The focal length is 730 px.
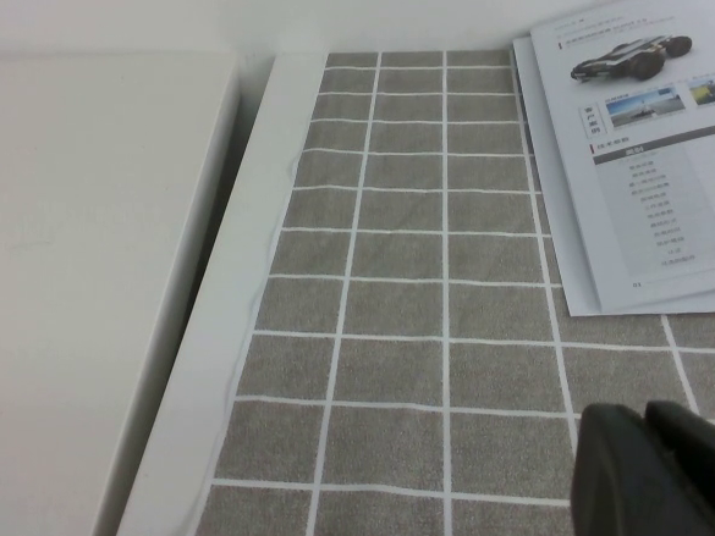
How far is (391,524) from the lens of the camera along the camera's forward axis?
285 millimetres

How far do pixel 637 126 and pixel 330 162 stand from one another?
0.600 ft

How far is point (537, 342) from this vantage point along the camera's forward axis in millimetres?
348

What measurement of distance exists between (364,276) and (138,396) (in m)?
0.129

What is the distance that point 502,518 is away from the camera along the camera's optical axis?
284 mm

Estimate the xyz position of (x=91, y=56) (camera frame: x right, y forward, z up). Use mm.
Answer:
(-212, 585, 169)

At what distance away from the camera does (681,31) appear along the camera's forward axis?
482 mm

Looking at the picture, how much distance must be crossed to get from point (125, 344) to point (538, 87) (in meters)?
0.317

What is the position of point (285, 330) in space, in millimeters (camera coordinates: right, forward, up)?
(-36, 361, -31)

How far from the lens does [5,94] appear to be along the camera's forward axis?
0.543 meters

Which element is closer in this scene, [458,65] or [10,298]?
[10,298]

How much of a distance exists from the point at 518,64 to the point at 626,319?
24.2 centimetres

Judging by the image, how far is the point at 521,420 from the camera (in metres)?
0.316

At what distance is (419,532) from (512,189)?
0.225 meters

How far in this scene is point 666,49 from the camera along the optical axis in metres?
0.470

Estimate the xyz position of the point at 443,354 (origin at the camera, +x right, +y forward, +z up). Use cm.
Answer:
(4.0, 34.5, -4.1)

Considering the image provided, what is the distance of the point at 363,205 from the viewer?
433 mm

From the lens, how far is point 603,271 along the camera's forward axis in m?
0.368

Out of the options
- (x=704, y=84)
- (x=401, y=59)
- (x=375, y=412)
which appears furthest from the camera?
(x=401, y=59)

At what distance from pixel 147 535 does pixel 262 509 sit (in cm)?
4.5

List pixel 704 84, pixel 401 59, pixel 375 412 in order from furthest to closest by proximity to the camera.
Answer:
pixel 401 59
pixel 704 84
pixel 375 412

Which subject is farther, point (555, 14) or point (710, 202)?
point (555, 14)

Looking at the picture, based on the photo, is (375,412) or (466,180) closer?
(375,412)
